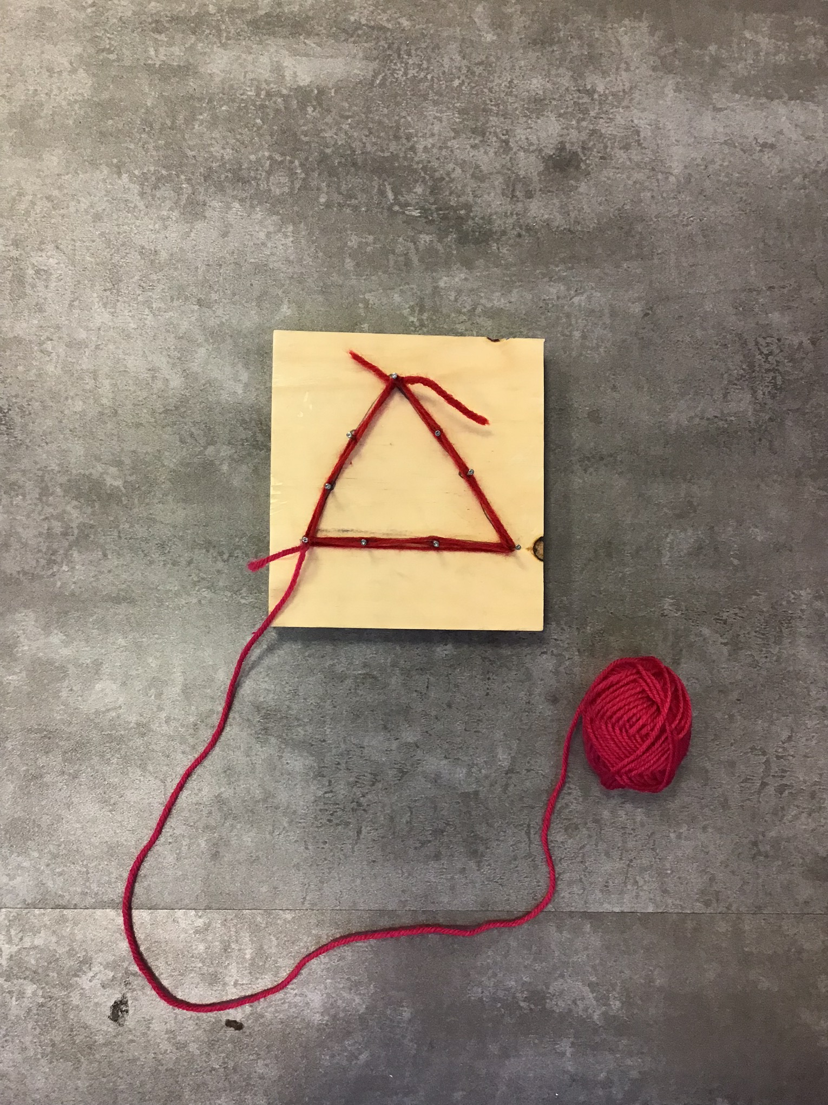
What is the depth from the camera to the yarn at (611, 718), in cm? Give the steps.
Opposite edges: (478, 412), (189, 1012)
Real size across the view: about 30.7 cm
Size in the image = sqrt((478 - 189)^2 + (1012 - 412)^2) = 666 px
Focal length: about 990 px
Distance from the camera = focal length * real size / size in the image = 990 * 30.7 / 666 = 45.6 cm
